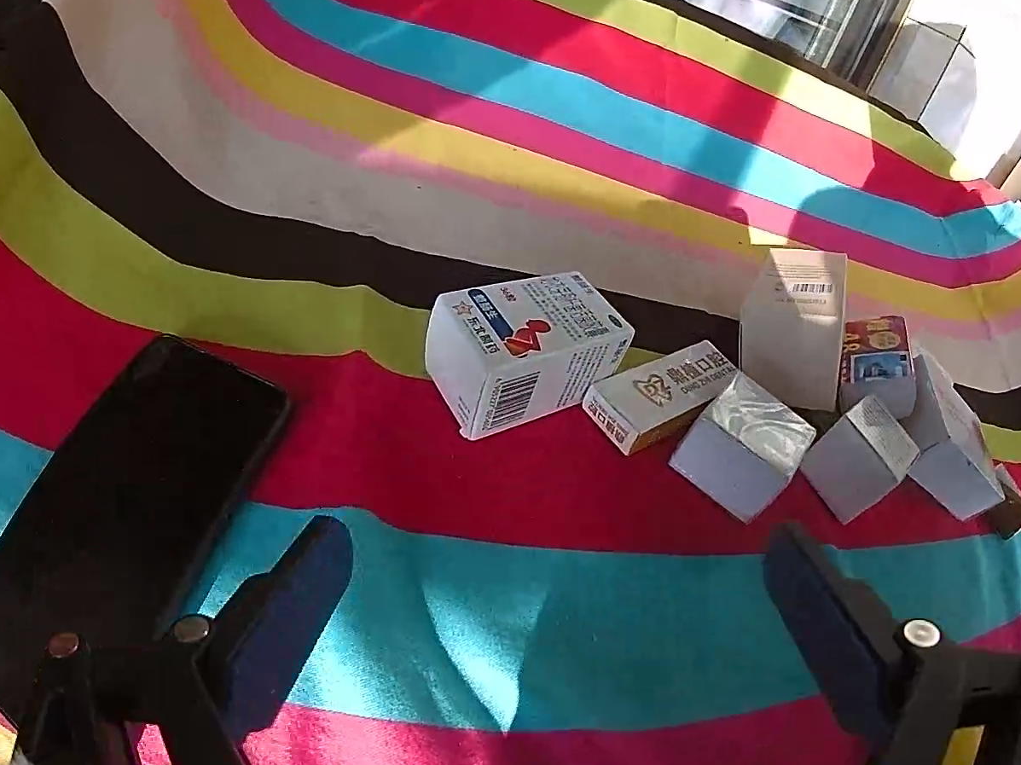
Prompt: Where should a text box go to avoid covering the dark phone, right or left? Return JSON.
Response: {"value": "right"}

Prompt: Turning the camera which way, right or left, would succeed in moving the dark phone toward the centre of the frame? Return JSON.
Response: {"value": "left"}

